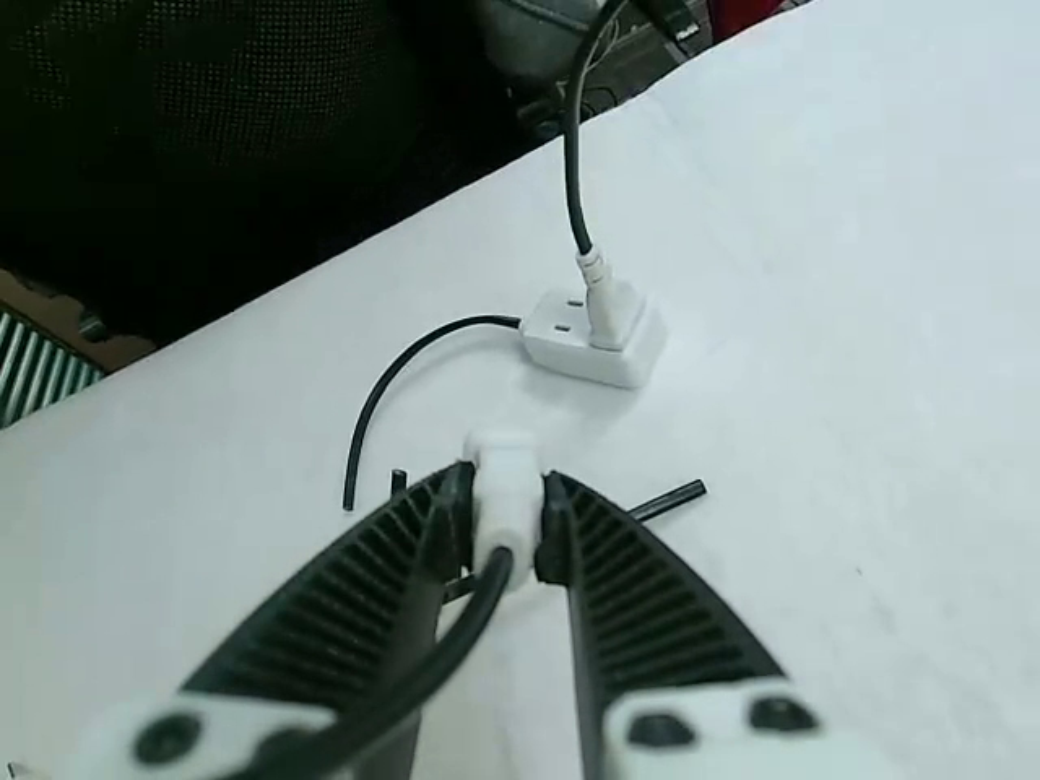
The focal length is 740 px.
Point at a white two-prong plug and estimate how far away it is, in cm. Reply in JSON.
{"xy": [602, 337], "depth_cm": 25.3}
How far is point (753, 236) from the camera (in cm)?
28.1
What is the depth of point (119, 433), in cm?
39.4
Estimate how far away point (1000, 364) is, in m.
0.218
